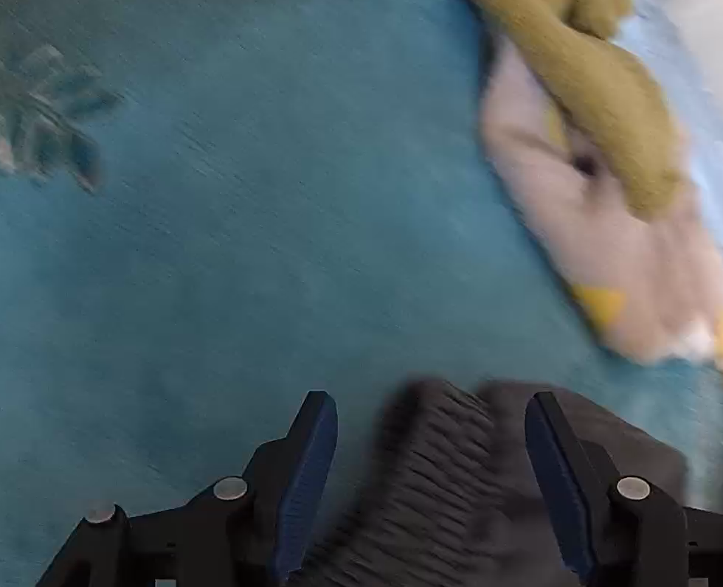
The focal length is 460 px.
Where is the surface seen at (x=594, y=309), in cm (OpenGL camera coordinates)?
(15.8, -1.1, -28.0)

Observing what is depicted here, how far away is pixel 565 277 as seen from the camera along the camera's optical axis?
28.4 centimetres

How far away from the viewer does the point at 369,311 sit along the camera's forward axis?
20.1cm

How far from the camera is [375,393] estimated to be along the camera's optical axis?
0.190 m

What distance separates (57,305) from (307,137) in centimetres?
13.7

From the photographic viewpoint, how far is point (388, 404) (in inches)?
7.54

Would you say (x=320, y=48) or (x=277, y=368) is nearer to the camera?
(x=277, y=368)

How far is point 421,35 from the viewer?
0.292 meters

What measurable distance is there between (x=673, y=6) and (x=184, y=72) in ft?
5.887

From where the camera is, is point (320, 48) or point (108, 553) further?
point (320, 48)

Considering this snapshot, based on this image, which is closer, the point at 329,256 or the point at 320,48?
the point at 329,256

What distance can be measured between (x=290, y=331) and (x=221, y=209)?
56mm

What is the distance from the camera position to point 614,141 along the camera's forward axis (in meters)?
0.265

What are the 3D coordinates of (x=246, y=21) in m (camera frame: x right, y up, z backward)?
(-0.068, 0.146, -0.210)

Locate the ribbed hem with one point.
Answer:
(402, 525)

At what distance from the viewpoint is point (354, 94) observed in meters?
0.237

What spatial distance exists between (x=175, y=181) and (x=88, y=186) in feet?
0.121

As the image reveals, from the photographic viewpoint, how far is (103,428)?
5.05 inches
